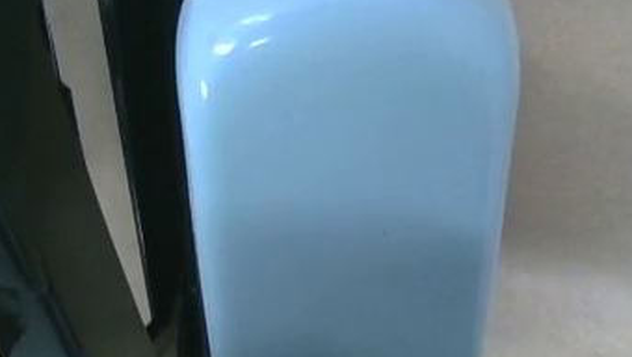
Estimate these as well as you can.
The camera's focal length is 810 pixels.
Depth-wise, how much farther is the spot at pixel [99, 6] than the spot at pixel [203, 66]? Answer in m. 0.093
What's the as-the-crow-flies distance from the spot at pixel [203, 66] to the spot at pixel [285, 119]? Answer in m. 0.007
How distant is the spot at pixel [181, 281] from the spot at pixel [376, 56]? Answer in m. 0.132
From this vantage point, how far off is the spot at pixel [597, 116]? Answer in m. 0.145
